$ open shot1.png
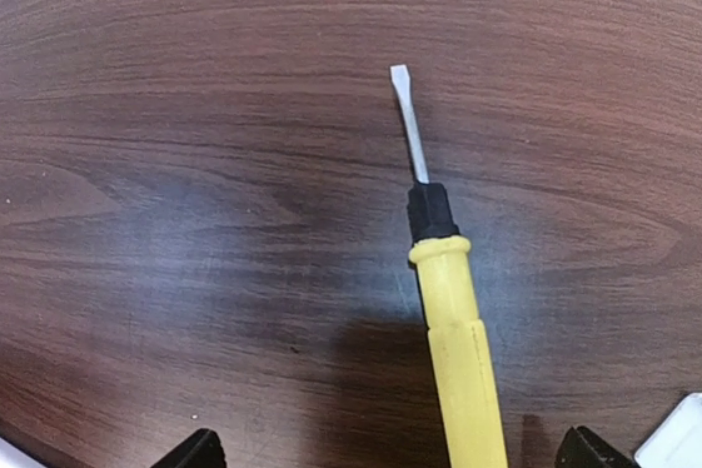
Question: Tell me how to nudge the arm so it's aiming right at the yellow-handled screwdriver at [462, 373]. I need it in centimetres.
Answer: Right by 2.0 cm, then up by 0.4 cm

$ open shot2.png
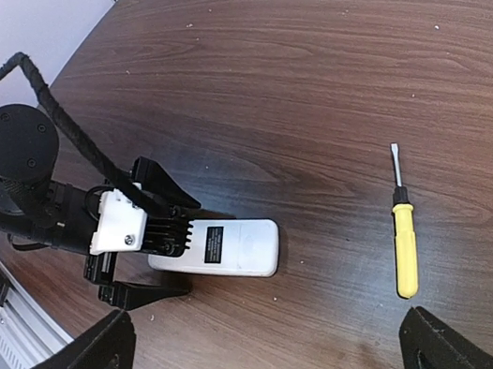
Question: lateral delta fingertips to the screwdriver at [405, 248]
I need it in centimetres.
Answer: Right by 11.9 cm

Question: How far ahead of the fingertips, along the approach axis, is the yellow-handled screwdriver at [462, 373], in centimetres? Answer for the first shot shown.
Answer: 2.7 cm

